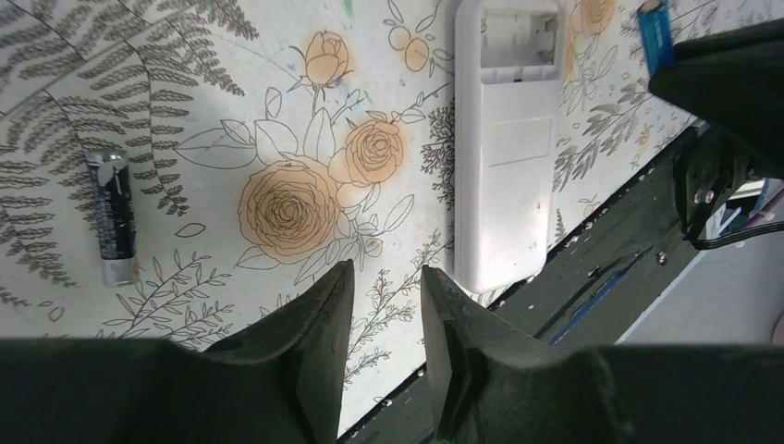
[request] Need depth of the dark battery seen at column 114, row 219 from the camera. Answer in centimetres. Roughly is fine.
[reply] 12
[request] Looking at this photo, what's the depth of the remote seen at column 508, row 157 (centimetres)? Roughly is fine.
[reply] 18
